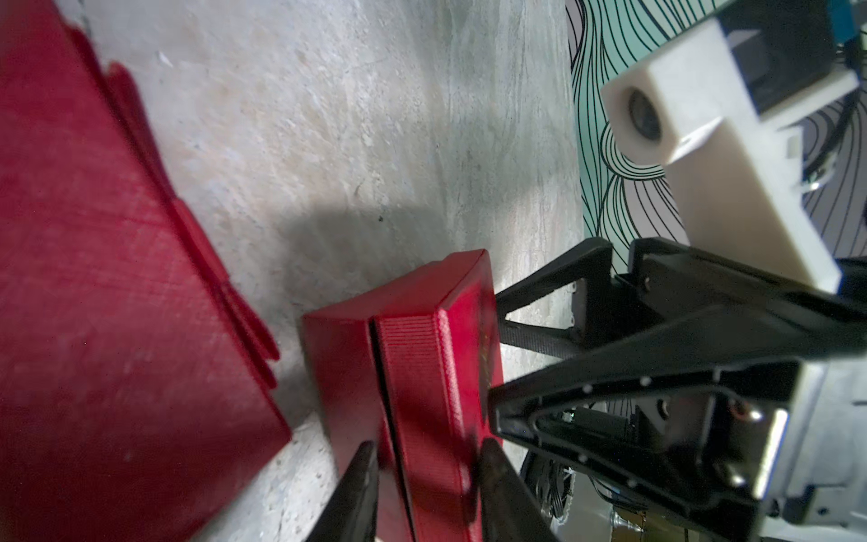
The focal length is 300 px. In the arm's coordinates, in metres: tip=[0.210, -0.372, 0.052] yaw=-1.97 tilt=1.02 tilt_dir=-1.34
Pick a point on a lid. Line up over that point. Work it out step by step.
Lid: at (423, 376)
Spot straight below the gripper: (428, 448)
Error right in the picture: about -0.015 m
Error up in the picture: about 0.025 m
Picture right, in the arm's axes = (cos(yaw), sin(yaw)) = (cos(-1.97), sin(-1.97)) = (-0.389, -0.921)
Picture up, in the arm's axes = (-sin(yaw), cos(yaw)) = (0.921, -0.389)
Move = error right * picture right + error up * picture up = -0.015 * (-0.389, -0.921) + 0.025 * (0.921, -0.389) = (0.029, 0.004) m
New position = tip + move = (0.210, -0.372) + (0.029, 0.004) = (0.239, -0.368) m
Distance to move = sqrt(0.029^2 + 0.004^2) = 0.029 m
Lined up before moving (within 0.02 m)? 0.029 >= 0.02, so no
